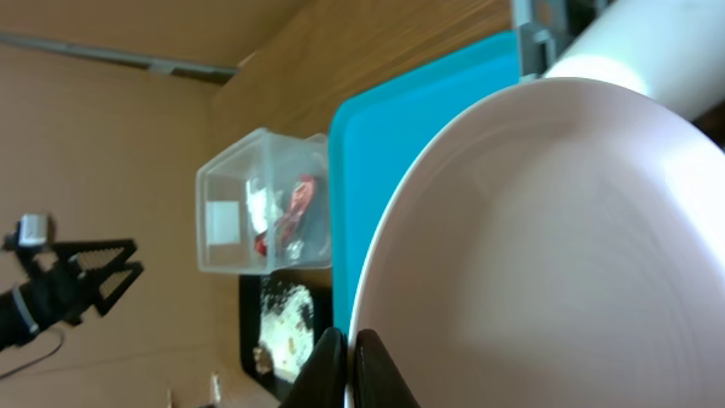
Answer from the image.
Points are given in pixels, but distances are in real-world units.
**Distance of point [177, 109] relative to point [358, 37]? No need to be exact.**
approx. 25 inches

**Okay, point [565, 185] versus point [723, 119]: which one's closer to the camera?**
point [565, 185]

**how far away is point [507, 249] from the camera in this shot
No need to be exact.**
approx. 6 inches

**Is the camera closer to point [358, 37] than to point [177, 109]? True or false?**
true

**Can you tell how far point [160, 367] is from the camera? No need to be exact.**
approx. 36 inches

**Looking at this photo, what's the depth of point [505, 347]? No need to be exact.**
approx. 5 inches

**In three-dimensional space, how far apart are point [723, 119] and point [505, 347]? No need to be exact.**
approx. 8 inches

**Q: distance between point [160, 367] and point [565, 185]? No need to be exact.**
approx. 40 inches

